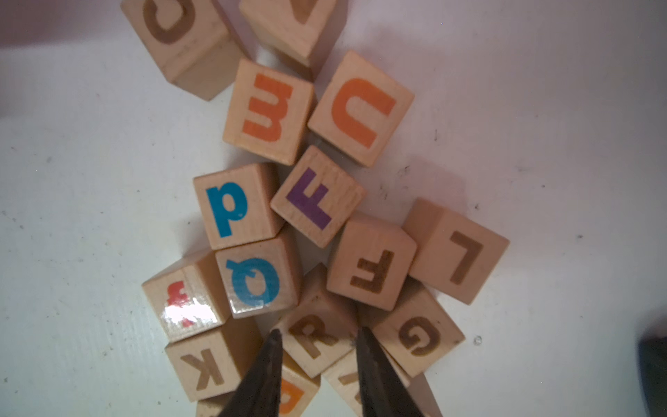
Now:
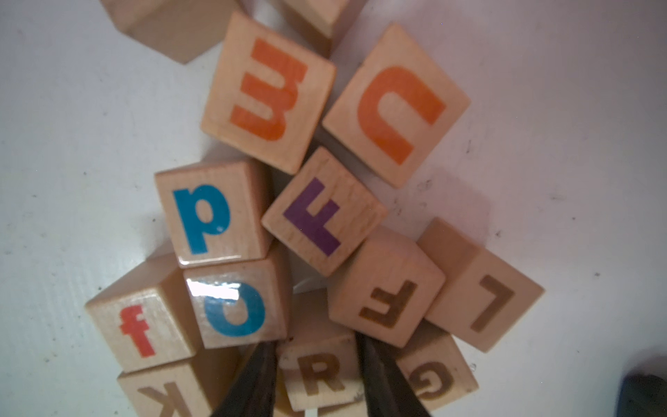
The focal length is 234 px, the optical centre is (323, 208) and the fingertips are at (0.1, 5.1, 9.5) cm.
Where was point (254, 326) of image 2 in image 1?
[271, 295]
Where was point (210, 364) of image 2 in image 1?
[238, 338]
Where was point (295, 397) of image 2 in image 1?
[302, 360]
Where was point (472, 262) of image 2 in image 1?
[440, 222]
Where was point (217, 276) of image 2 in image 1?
[240, 254]
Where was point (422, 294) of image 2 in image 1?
[399, 261]
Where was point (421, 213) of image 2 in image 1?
[404, 196]
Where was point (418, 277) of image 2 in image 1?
[394, 246]
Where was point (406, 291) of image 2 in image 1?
[386, 259]
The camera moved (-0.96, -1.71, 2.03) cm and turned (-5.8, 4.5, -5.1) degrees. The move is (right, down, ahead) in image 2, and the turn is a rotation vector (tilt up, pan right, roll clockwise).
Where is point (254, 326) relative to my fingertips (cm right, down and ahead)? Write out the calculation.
Match in image 1: (271, 295)
Lens distortion: small
With the camera's turn undone = (271, 295) rotated by (5.8, -4.5, 5.1) degrees = (247, 265)
Parallax in y = 265 - 326 = -61 px
Pixels from centre = 265 - 208 = 57 px
Depth = (focal length * move down - pixels from centre * move ahead) / parallax = (234 * (-1.71) - 57 * 2.03) / (-61) = (-400.14 - 115.71) / (-61) = -515.85 / (-61) = 8.5 cm
Right of the camera ≈ -2.5 cm
Down from the camera ≈ 4.0 cm
Offset = (right, down, depth) - fingertips = (-2.5, 4.0, 8.5) - (0.1, 5.1, 9.5) = (-2.6, -1.1, -1.0) cm
Between the fingers? maybe
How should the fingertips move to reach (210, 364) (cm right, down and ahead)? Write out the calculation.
Match in image 1: (238, 338)
Lens distortion: small
With the camera's turn undone = (238, 338) rotated by (5.8, -4.5, 5.1) degrees = (211, 304)
Parallax in y = 304 - 364 = -60 px
Pixels from centre = 304 - 208 = 96 px
Depth = (focal length * move down - pixels from centre * move ahead) / parallax = (234 * (-1.71) - 96 * 2.03) / (-60) = (-400.14 - 194.88) / (-60) = -595.02 / (-60) = 9.9 cm
Right of the camera ≈ -4.8 cm
Down from the camera ≈ 6.2 cm
Offset = (right, down, depth) - fingertips = (-4.8, 6.2, 9.9) - (0.1, 5.1, 9.5) = (-4.9, 1.1, 0.4) cm
Between the fingers? maybe
